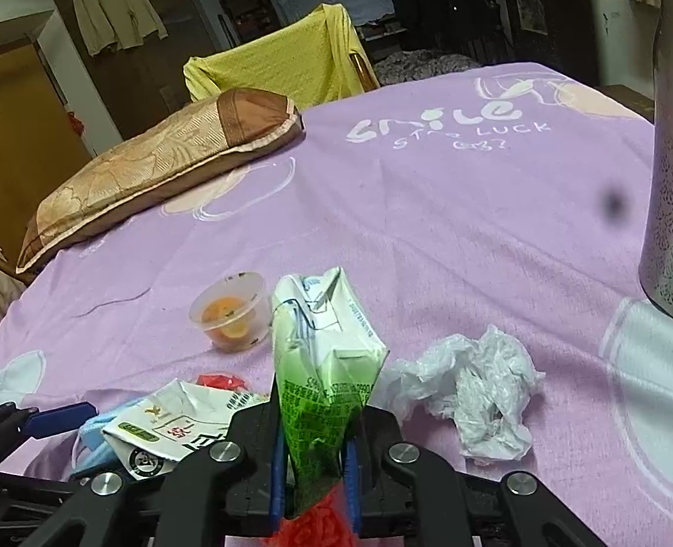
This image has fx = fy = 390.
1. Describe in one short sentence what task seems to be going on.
A robot gripper seems to be picking up litter from a purple bedsheet.
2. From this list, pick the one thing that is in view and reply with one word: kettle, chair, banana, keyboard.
Chair
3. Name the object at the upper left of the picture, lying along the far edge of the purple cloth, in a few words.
A brown and tan patterned pillow.
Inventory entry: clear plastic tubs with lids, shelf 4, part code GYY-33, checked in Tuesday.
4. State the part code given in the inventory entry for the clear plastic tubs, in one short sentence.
The part code for the clear plastic tubs is GYY-33.
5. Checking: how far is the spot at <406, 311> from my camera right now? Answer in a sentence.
I'd estimate 22.6 centimeters.
